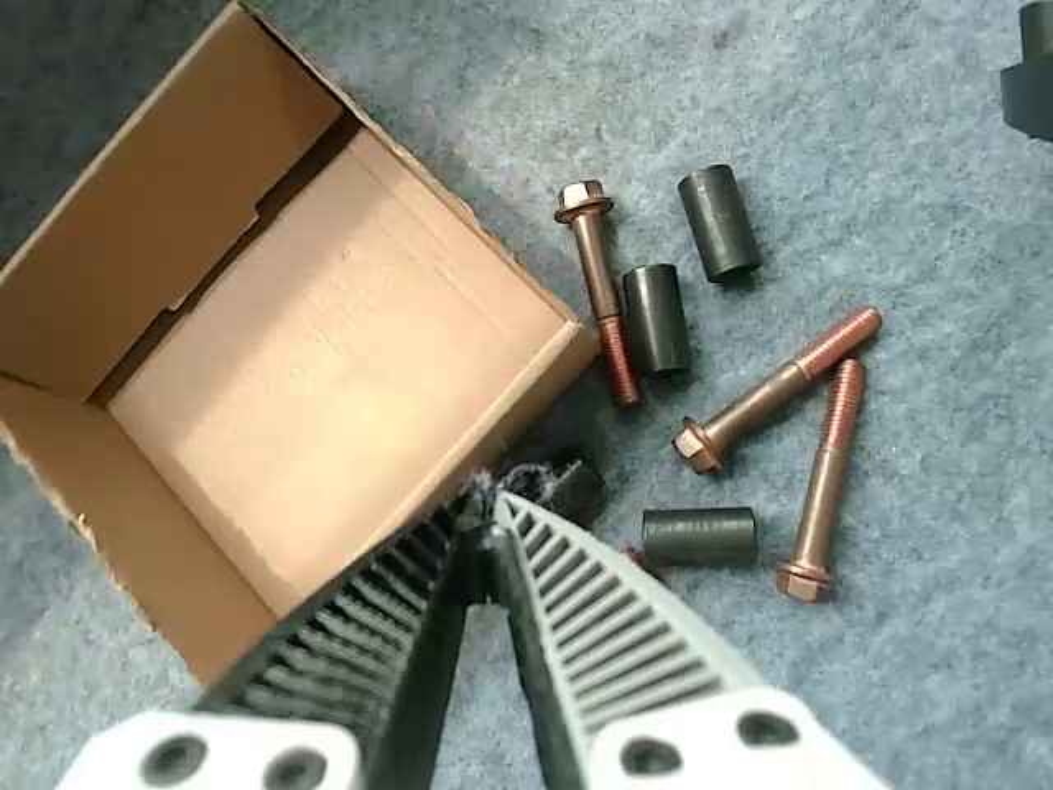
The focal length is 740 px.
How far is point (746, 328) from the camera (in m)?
0.246
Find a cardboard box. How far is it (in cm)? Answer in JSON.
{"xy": [269, 338], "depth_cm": 27.8}
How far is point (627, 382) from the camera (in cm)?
24.6
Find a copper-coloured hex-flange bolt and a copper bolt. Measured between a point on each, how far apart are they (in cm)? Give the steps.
Copper-coloured hex-flange bolt: pixel (703, 443), depth ≈ 23.1 cm
Copper bolt: pixel (802, 576), depth ≈ 22.3 cm
Offset across the image ≈ 4.8 cm
Depth offset = 23.1 - 22.3 = 0.8 cm
Total distance = sqrt(offset across the image^2 + depth offset^2) = sqrt(4.8^2 + 0.8^2) = 4.9 cm
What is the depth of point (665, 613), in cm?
9.7
